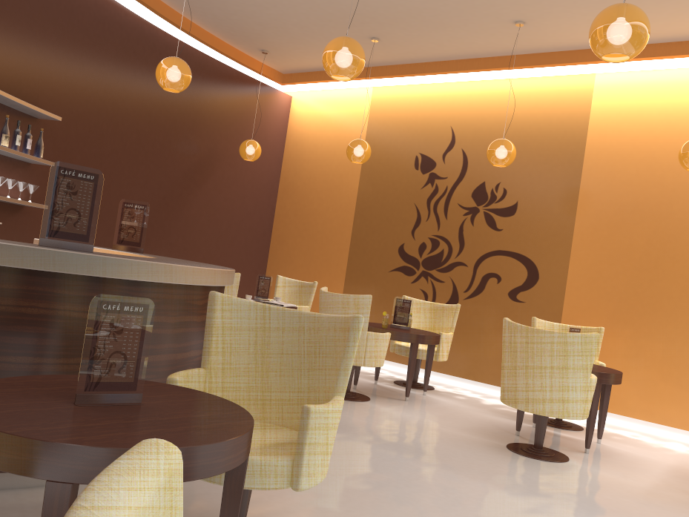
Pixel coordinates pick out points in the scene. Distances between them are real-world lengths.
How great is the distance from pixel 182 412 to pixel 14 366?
4.19 feet

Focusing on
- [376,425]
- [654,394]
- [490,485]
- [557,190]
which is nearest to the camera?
[490,485]

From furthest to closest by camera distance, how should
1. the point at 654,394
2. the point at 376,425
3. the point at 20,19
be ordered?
the point at 654,394
the point at 20,19
the point at 376,425

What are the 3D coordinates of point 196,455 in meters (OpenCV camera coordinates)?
(-0.39, 0.52, 1.73)

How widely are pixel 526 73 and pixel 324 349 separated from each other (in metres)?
6.14

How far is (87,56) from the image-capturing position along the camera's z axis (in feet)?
22.9

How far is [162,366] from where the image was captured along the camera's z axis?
3466 mm

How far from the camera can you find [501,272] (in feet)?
26.3

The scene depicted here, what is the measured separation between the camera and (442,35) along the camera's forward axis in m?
7.47

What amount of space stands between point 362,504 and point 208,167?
645 cm

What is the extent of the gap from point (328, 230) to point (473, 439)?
4.86 metres

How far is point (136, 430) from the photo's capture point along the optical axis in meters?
1.78

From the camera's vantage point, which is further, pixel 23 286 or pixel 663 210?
pixel 663 210

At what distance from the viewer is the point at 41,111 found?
19.9 ft

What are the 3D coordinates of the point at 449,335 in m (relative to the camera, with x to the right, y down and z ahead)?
(1.19, 0.88, 7.48)

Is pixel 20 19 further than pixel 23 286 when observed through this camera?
Yes

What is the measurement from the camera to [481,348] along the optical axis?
26.5 ft

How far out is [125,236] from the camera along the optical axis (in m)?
5.28

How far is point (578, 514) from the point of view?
3807 mm

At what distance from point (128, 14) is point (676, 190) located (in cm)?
634

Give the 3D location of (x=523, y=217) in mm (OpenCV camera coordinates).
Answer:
(2150, -491, 7933)

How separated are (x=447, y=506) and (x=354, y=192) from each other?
6266 millimetres

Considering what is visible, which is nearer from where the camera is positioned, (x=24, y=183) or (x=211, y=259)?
(x=24, y=183)
